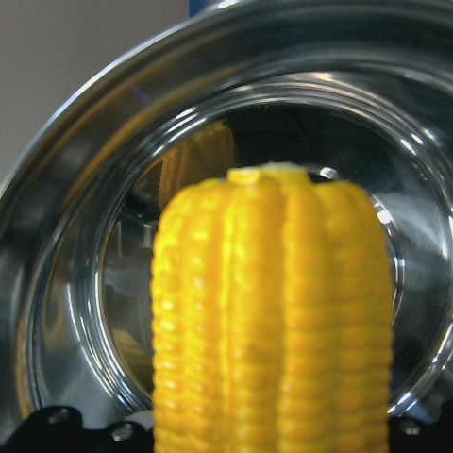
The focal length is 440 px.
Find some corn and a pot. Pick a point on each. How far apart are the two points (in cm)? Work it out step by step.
Corn: at (271, 285), depth ~ 9.8 cm
Pot: at (388, 96), depth ~ 18.8 cm
Gap across the image ~ 9.3 cm
Depth gap = 18.8 - 9.8 = 9.0 cm
Total distance = sqrt(gap across the image**2 + depth gap**2) = sqrt(9.3**2 + 9.0**2) = 12.9 cm
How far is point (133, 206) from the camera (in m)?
0.198
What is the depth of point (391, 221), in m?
0.239
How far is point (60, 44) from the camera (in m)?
0.236
